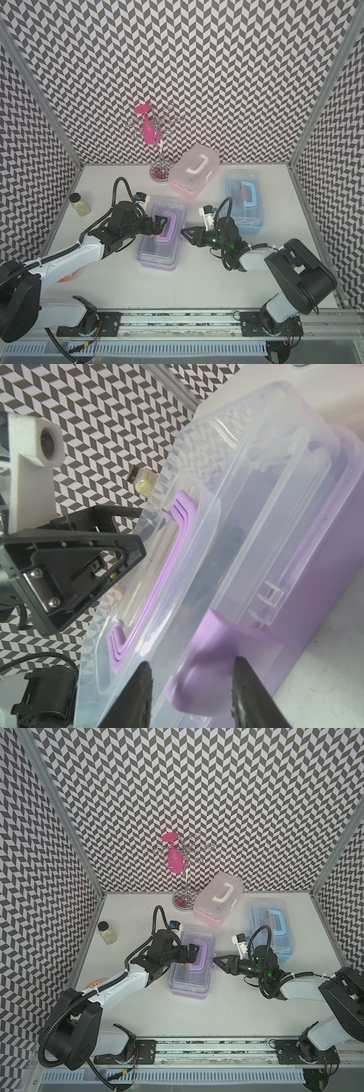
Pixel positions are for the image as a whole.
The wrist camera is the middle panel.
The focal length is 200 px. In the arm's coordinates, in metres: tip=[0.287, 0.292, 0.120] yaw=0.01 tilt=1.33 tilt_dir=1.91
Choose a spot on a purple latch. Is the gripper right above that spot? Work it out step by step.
Purple latch: pixel (208, 656)
Spot straight below the gripper: (181, 668)
Offset right in the picture ~ 0.015 m
Offset up in the picture ~ 0.003 m
Picture right, in the arm's axes = (cos(yaw), sin(yaw)) = (cos(0.01), sin(0.01)) = (1.000, 0.010)
Picture up, in the arm's axes = (-sin(yaw), cos(yaw)) = (-0.010, 1.000)
Move = offset right * picture right + offset up * picture up = 0.015 * (1.000, 0.010) + 0.003 * (-0.010, 1.000) = (0.015, 0.003) m
Goal = tip + move = (0.287, 0.292) + (0.015, 0.003) = (0.302, 0.295) m
Length of the move = sqrt(0.015**2 + 0.003**2) = 0.015 m
Lined up (within 0.02 m)? 0.015 < 0.02, so yes
